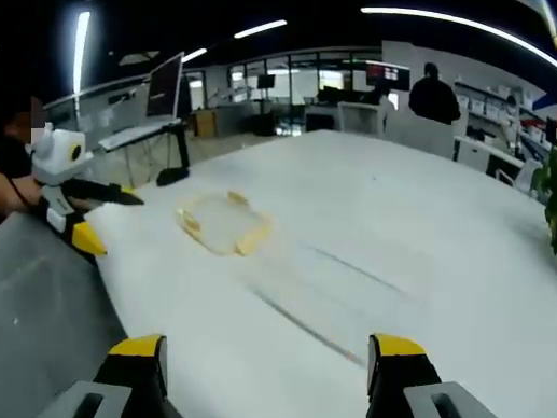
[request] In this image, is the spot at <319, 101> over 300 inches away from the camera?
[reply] No
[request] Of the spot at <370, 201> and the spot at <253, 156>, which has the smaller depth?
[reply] spot at <370, 201>
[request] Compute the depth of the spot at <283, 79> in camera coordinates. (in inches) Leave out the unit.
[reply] 195.8
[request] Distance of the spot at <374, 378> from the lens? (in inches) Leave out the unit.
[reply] 2.7
